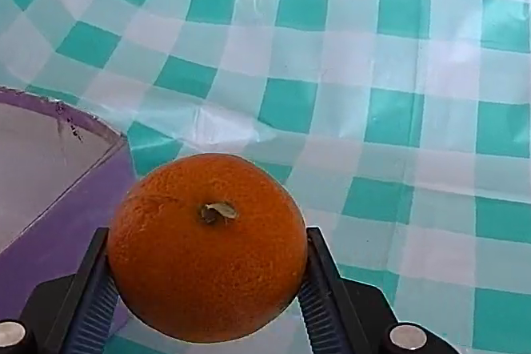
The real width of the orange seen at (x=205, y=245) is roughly 0.04 metres.
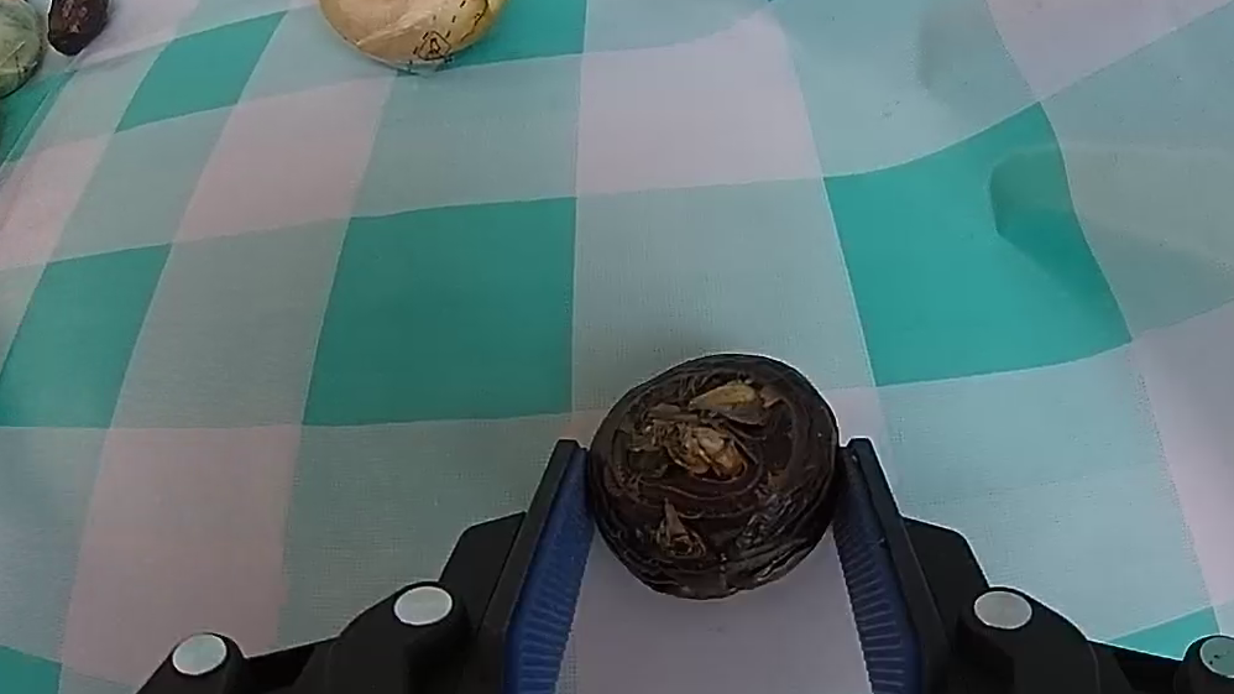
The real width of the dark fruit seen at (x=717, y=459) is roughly 0.04 metres.
